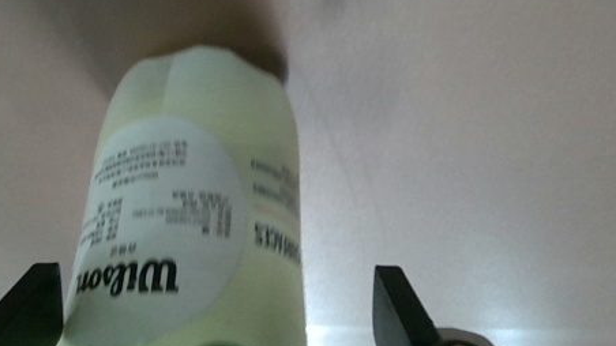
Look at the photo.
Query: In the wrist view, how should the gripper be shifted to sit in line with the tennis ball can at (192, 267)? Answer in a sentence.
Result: The planar move that aligns the end effector with the tennis ball can at (192, 267) is 0.5 cm left and 2.1 cm up.
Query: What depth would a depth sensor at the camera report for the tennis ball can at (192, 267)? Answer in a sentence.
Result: The tennis ball can at (192, 267) appears at a camera distance of 13.5 cm.
